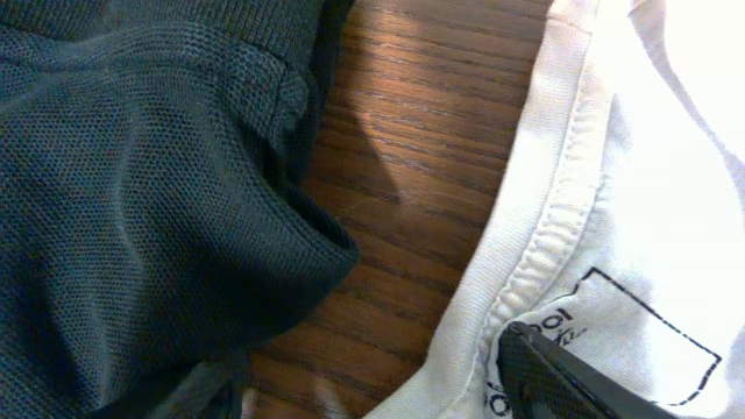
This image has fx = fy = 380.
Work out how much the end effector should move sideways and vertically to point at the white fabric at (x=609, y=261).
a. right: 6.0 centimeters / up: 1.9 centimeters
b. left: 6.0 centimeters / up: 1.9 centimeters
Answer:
a.
